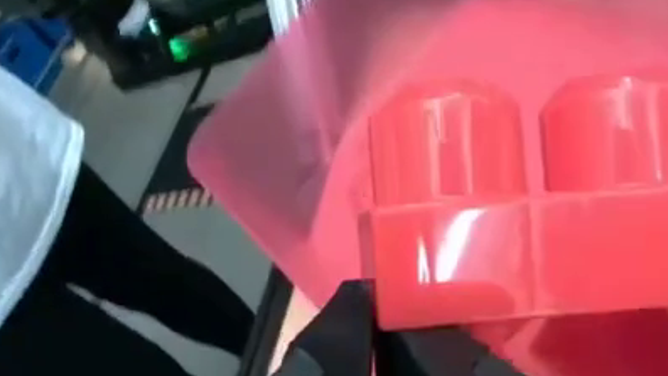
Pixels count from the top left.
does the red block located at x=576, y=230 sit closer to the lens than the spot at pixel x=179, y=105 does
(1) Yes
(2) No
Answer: 1
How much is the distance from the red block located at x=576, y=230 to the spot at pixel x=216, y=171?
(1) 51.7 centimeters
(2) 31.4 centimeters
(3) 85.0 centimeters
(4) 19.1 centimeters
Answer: 4
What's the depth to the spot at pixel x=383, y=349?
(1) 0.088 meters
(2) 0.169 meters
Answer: 1
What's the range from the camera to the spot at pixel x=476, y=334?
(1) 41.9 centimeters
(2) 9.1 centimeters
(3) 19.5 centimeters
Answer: 2
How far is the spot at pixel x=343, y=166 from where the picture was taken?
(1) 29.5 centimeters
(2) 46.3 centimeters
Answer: 1
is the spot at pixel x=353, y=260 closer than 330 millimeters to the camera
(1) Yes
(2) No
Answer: 1
